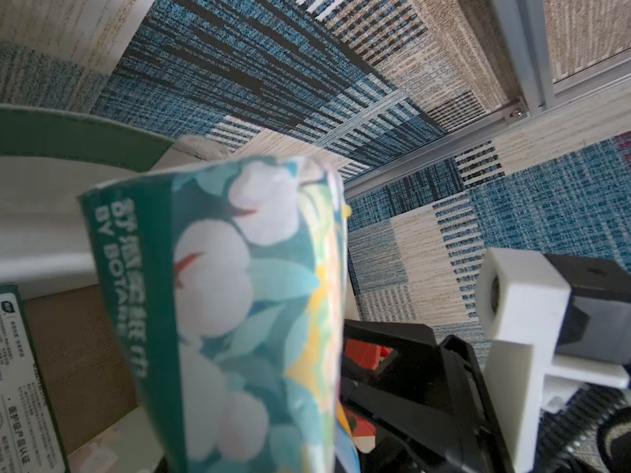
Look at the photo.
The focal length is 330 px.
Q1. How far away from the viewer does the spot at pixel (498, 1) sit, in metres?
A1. approx. 0.319 m

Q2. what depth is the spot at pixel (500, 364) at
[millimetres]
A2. approx. 186 mm

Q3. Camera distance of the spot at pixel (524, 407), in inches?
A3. approx. 6.6 in

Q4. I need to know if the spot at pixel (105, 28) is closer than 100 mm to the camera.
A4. no

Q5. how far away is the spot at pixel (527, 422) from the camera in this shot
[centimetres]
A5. approx. 16.8 cm

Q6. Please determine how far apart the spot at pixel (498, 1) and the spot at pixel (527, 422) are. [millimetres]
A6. approx. 316 mm

